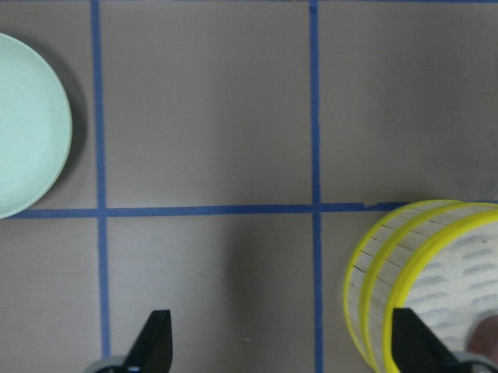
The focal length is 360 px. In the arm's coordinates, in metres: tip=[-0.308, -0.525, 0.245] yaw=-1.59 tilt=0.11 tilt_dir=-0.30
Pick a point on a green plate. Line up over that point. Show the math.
Green plate: at (35, 112)
Going straight down, the gripper lands at: (255, 237)
Gap right in the image ≈ -0.244 m
Gap up in the image ≈ 0.142 m
Image right, in the arm's axes = (cos(yaw), sin(yaw)) = (cos(-1.59), sin(-1.59)) = (-0.019, -1.000)
Image up, in the arm's axes = (-sin(yaw), cos(yaw)) = (1.000, -0.019)
Move = gap right × image right + gap up × image up = -0.244 × (-0.019, -1.000) + 0.142 × (1.000, -0.019) = (0.147, 0.241) m
Target = tip + move = (-0.308, -0.525) + (0.147, 0.241) = (-0.161, -0.284) m
Distance to move = √(0.147² + 0.241²) = 0.282 m
Lined up before the move (within 0.02 m)? 0.282 ≥ 0.02, so no
